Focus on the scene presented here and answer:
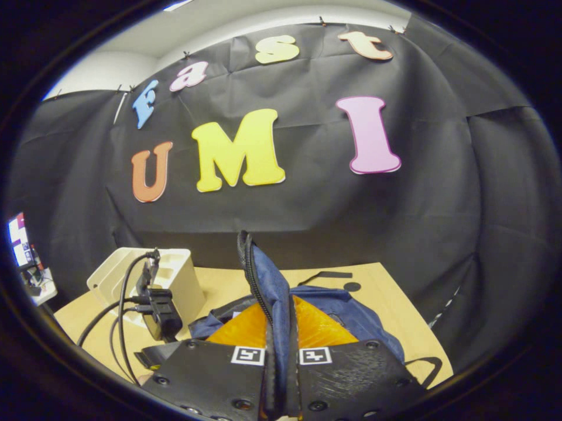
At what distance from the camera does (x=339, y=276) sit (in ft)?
1.979

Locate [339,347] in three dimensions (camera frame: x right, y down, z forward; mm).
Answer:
(26, 66, 60)

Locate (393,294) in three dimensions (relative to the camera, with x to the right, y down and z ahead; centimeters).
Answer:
(33.0, 26.6, 43.6)

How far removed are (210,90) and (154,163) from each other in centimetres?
45.7

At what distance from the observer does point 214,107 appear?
0.657m

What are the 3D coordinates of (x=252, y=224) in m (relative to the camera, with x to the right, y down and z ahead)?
(-0.099, 0.055, 0.666)

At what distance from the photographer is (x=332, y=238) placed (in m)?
0.628

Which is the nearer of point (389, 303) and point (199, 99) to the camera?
point (389, 303)

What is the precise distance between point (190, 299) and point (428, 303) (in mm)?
898

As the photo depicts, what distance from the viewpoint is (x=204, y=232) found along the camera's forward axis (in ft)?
2.351

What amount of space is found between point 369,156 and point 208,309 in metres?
0.703

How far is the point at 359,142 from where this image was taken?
53.1cm

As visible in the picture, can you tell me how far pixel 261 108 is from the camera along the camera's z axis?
24.22 inches

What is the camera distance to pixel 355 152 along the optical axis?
540 mm

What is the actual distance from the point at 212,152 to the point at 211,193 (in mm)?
184

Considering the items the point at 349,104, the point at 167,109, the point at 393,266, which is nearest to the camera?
the point at 349,104

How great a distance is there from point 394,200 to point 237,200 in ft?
1.770

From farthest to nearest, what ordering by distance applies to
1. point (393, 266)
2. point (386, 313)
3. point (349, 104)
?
point (393, 266) > point (349, 104) > point (386, 313)

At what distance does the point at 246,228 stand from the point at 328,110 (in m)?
0.548

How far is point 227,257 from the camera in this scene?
0.723 metres

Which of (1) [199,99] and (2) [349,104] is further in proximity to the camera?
(1) [199,99]

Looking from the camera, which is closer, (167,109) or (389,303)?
(389,303)

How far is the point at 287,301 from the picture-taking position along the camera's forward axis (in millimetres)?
117
